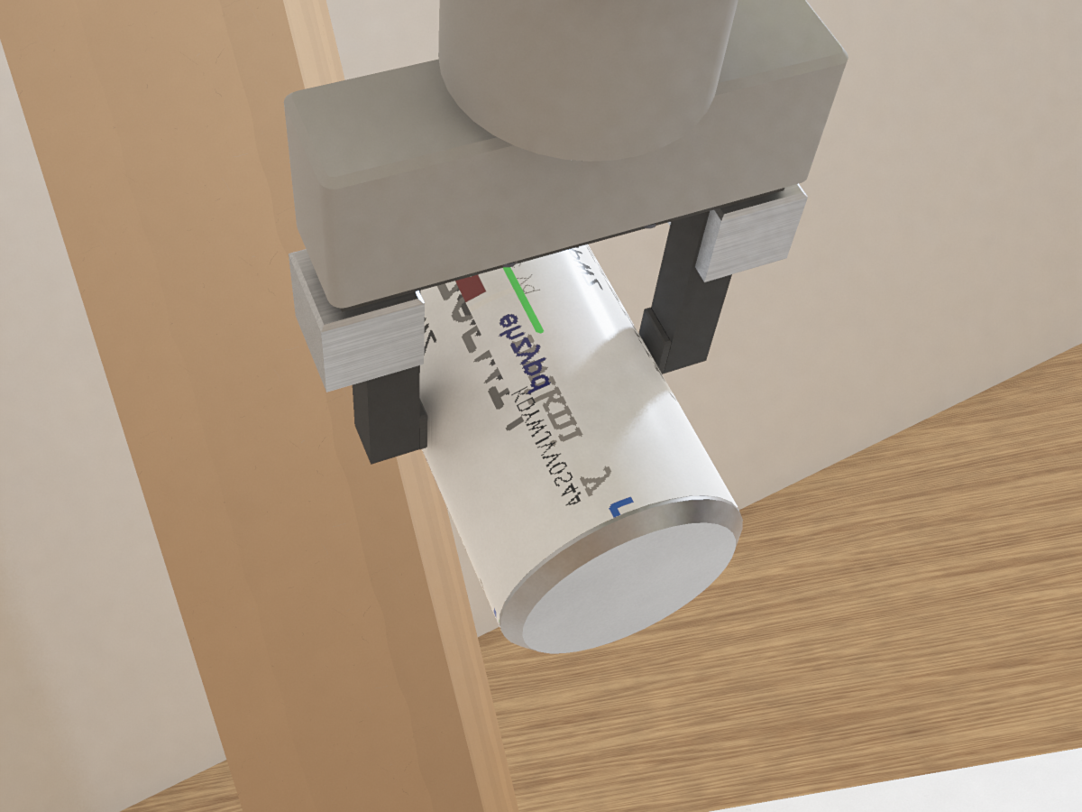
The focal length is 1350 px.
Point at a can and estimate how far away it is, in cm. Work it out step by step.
Position in the image: (566, 456)
Edge pixels: (444, 498), (674, 397)
Apparent span = sqrt((674 - 444)^2 + (498 - 397)^2) = 251 px
Actual span: about 6.3 cm
Depth = focal length * actual span / apparent span = 1350 * 6.3 / 251 = 33.9 cm
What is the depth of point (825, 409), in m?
3.24
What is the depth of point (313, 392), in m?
1.08
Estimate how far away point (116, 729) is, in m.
2.41
